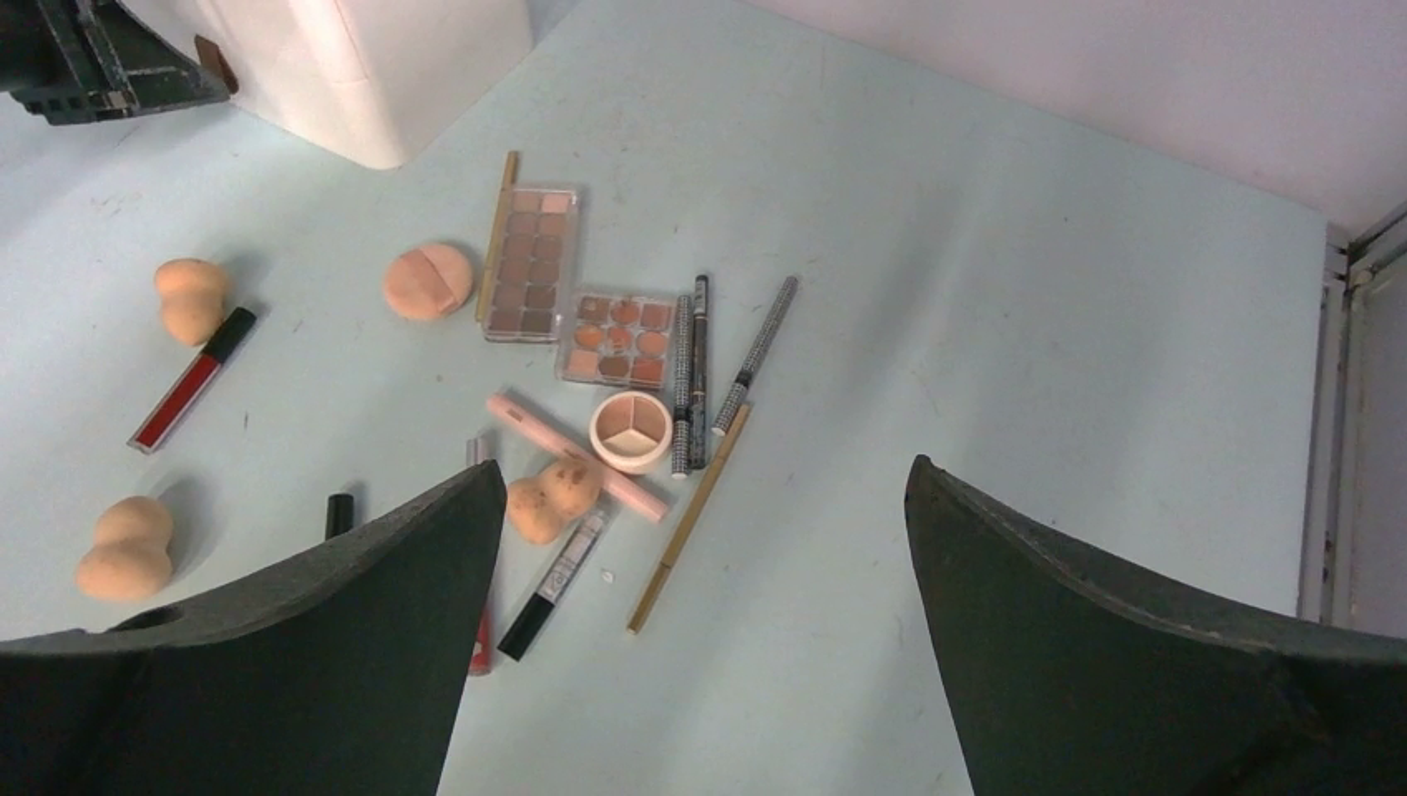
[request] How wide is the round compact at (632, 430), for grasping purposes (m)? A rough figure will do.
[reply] About 0.05 meters
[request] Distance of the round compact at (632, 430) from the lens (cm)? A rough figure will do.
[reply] About 43 centimeters
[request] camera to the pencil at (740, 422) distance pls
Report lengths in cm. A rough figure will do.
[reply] About 44 centimeters
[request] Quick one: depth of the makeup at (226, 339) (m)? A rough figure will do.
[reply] About 0.45 meters
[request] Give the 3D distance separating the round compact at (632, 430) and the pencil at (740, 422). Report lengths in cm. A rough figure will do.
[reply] About 7 centimeters
